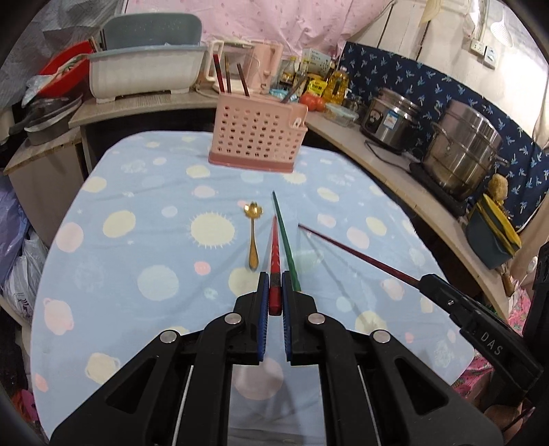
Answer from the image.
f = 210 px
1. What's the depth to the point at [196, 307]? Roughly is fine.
Around 8 inches.
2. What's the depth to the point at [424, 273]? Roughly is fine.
Around 13 inches.
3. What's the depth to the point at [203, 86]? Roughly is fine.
Around 26 inches.
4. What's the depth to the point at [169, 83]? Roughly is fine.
Around 20 inches.
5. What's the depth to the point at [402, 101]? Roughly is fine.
Around 26 inches.
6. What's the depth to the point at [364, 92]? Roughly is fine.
Around 41 inches.
